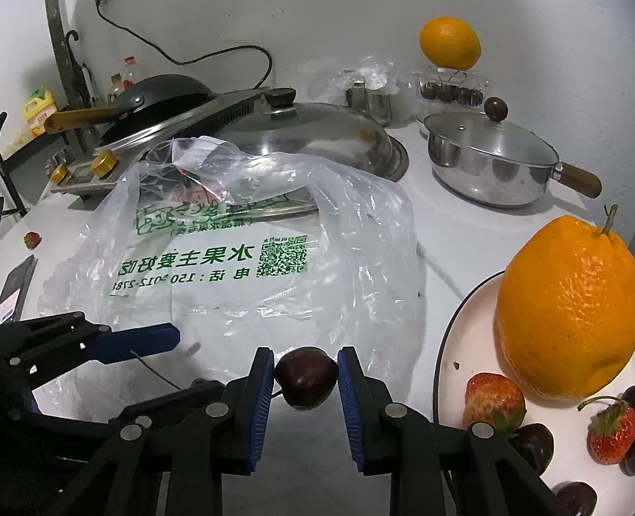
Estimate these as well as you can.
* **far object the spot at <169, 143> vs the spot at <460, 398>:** spot at <169, 143>
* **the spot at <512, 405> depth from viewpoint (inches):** 3.6
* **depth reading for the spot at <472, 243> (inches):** 9.1
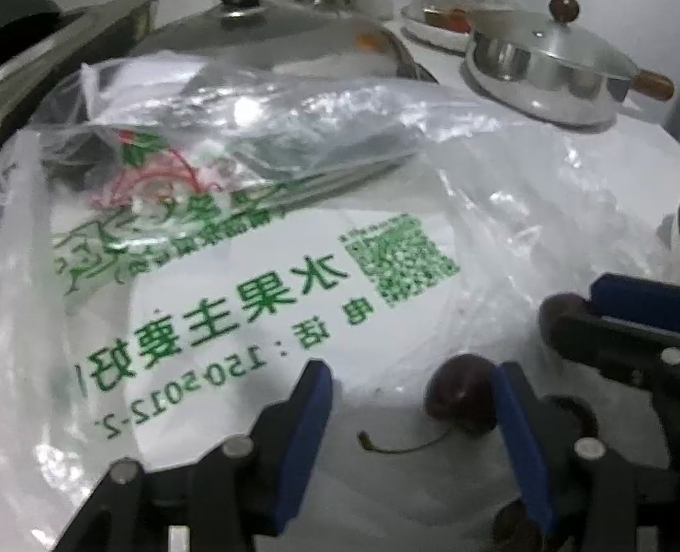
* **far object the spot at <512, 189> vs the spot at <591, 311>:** spot at <512, 189>
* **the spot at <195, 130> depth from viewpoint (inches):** 6.7
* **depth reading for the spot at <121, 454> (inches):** 4.9
